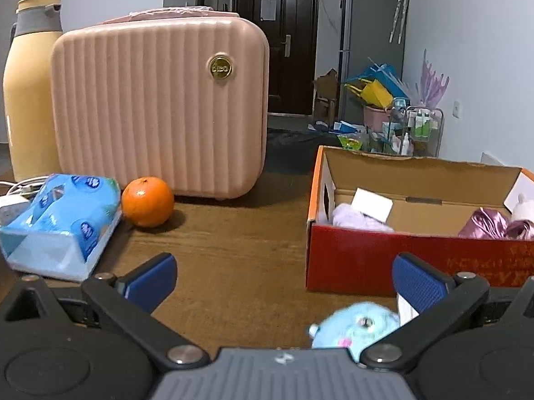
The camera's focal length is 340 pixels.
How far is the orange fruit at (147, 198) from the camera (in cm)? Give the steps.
True size ≈ 5.9 cm
Edge pixels: (147, 176), (147, 228)
Size in the image = 228 − 176 = 52 px
Depth = focal length × true size ÷ size in the image = 340 × 5.9 ÷ 52 = 38.6 cm
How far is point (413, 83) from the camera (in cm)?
251.3
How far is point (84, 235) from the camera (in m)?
0.266
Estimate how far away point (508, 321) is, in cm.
6.4
